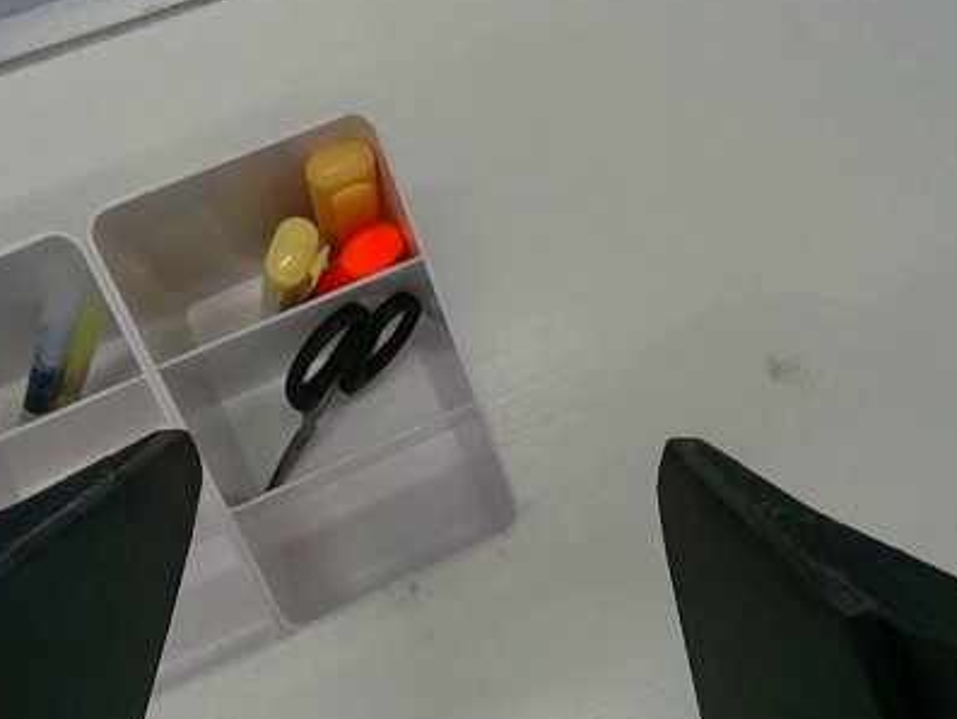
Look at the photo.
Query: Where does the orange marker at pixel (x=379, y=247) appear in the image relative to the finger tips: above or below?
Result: above
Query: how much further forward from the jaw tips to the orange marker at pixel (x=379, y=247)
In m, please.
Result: 0.144
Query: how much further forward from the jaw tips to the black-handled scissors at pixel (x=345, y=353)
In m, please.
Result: 0.132
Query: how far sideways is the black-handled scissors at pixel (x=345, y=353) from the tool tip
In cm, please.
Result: left 3.7
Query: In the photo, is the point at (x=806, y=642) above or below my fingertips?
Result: below
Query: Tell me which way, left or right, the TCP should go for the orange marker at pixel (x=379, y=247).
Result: left
